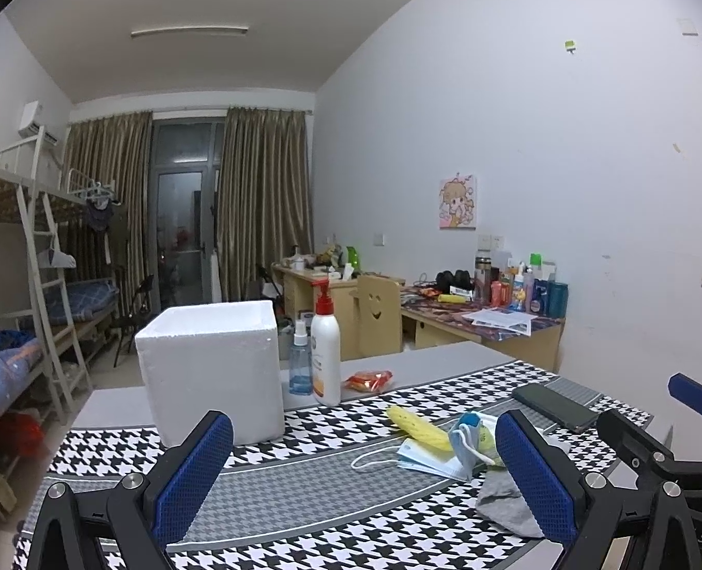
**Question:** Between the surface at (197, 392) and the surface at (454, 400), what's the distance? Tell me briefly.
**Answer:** 40.0 centimeters

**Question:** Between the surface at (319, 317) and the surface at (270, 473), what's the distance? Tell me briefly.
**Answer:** 24.0 centimeters

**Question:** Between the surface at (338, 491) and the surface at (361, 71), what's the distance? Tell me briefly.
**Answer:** 336.4 centimeters

